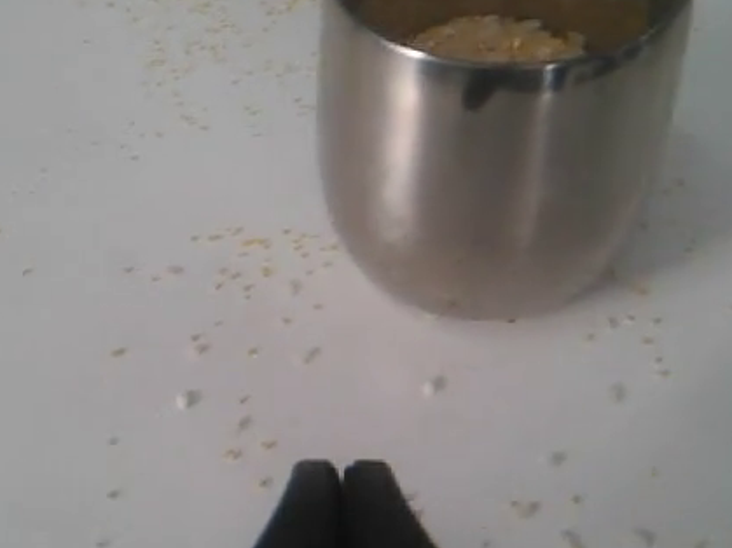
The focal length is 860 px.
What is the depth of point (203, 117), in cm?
25.8
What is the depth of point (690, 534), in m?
0.167
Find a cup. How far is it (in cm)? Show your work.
Location: (488, 185)
Opposite edges: (318, 116), (669, 116)
Size in pixels = 669 - 318 = 351 px
Real size ≈ 6.8 cm
Depth = focal length · real size / size in pixels = 860 · 6.8 / 351 = 16.7 cm
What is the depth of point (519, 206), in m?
0.160
